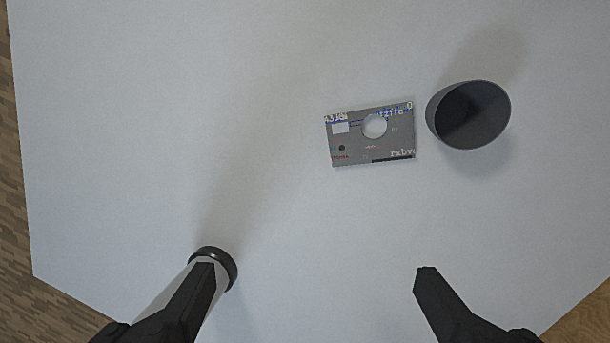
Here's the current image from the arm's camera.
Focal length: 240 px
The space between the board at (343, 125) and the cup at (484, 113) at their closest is 1.2 centimetres.
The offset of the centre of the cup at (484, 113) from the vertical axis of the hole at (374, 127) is 8.1 centimetres.
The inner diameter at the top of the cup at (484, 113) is 5.9 centimetres.
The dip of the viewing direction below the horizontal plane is 68 degrees.
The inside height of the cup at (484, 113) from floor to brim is 6.6 centimetres.
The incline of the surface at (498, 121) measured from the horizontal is 88 degrees.
